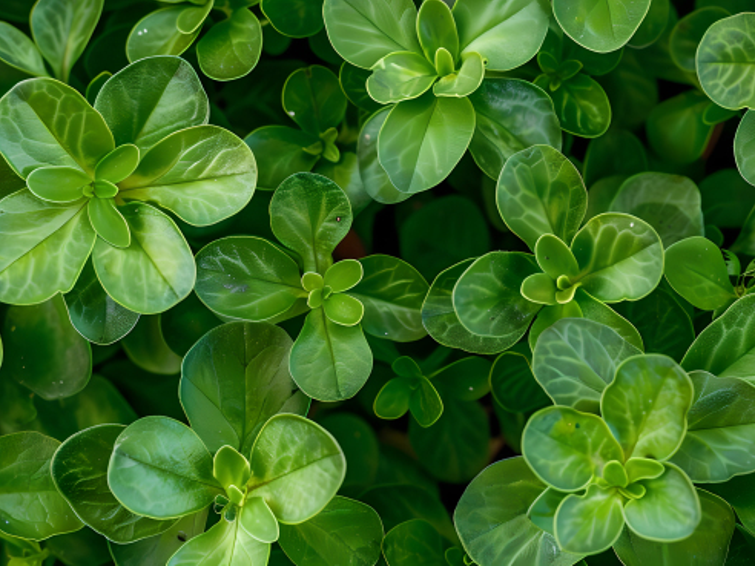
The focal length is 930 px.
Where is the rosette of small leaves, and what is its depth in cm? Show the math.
Position in the image: (313, 286)
Endpoints: (230, 236), (405, 341)
Apparent size = sqrt((405 - 230)^2 + (341 - 236)^2) = 204 px
Actual size ≈ 3.4 cm
Depth = focal length * actual size / apparent size = 930 * 3.4 / 204 = 15.5 cm
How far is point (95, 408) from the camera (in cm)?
16.8
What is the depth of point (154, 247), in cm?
14.5
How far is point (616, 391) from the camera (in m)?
0.13
